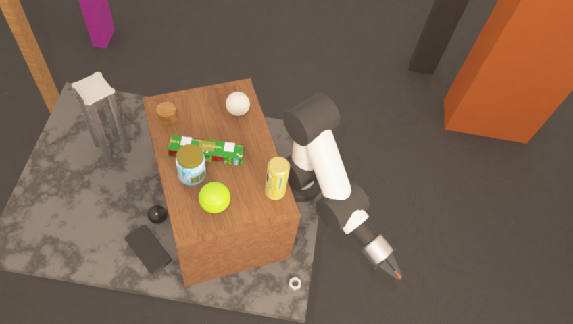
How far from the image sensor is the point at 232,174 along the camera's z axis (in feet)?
4.574

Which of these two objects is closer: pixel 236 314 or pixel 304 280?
pixel 304 280

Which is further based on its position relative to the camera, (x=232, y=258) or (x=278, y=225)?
(x=232, y=258)

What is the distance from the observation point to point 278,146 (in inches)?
70.88

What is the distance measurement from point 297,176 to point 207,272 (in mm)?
379

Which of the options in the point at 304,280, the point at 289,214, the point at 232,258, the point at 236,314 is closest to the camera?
the point at 289,214

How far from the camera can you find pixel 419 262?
2.575 meters

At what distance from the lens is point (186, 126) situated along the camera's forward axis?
1.461 m

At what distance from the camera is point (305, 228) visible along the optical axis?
1.647 m

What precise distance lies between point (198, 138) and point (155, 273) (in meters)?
0.427

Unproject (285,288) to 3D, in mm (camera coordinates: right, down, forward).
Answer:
(-3, 368, 1539)

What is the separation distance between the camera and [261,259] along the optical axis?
4.995 feet

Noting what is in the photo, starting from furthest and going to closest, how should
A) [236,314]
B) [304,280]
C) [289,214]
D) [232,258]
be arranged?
[236,314] > [304,280] > [232,258] > [289,214]

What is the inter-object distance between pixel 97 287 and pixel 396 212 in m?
1.481

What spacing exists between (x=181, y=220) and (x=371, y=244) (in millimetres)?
532

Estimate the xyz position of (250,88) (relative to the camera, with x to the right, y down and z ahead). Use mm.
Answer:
(-106, -215, 1553)

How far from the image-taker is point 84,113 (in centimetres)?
157.7

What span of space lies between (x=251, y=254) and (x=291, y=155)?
33.4cm

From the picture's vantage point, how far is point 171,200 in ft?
4.391

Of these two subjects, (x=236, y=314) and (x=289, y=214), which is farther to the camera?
(x=236, y=314)

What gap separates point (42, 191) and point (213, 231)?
66.3cm

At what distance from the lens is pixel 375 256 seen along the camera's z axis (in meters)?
1.478

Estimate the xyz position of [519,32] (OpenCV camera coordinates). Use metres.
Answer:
(1.046, -0.580, 2.373)
